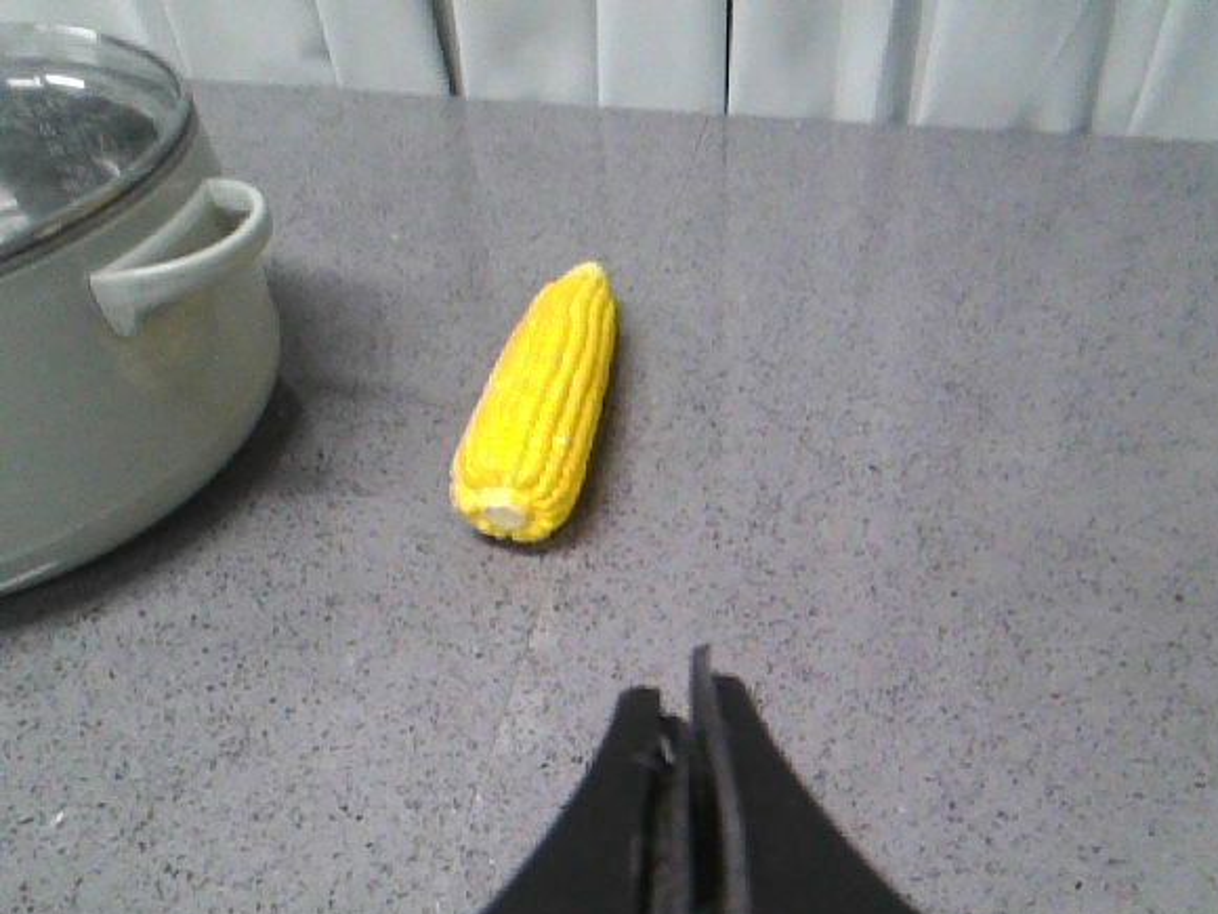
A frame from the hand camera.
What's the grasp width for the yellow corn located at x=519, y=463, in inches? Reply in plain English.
The real-world width of the yellow corn located at x=519, y=463 is close to 1.9 inches.

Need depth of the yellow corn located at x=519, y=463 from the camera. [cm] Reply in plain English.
The distance from the camera to the yellow corn located at x=519, y=463 is 38.9 centimeters.

